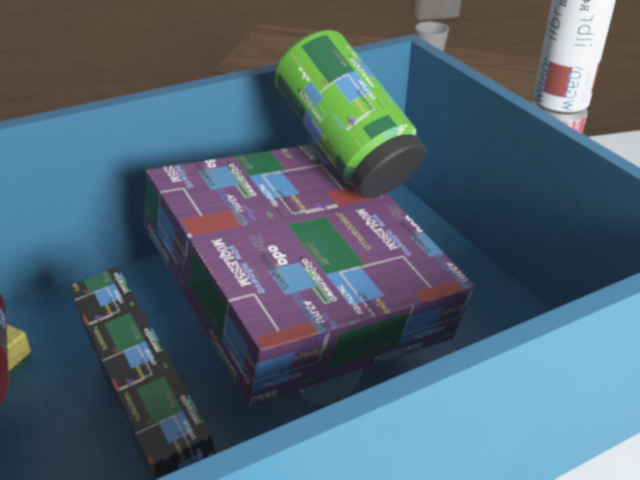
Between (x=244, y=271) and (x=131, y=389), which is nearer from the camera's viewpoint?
(x=131, y=389)

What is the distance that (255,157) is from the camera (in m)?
0.655

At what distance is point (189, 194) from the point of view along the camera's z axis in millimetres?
598

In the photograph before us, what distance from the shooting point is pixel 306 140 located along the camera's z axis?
77.0cm

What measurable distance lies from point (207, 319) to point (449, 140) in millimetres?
333

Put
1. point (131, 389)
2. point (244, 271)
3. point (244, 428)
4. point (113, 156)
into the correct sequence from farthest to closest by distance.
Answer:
point (113, 156) > point (244, 428) > point (244, 271) > point (131, 389)

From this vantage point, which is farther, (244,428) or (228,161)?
(228,161)

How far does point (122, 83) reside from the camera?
9.191 feet

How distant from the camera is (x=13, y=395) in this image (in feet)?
1.980

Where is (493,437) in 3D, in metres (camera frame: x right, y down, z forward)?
(0.107, 0.121, 0.466)

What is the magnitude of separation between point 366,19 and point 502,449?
308.7cm

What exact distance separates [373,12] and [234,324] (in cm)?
312.9

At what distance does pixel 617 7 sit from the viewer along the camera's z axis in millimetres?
3539

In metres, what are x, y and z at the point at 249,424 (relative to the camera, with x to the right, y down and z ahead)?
(-0.054, 0.142, 0.584)

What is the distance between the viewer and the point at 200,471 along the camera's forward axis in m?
0.352

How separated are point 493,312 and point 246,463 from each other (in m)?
0.389

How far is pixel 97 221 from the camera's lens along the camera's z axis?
27.49 inches
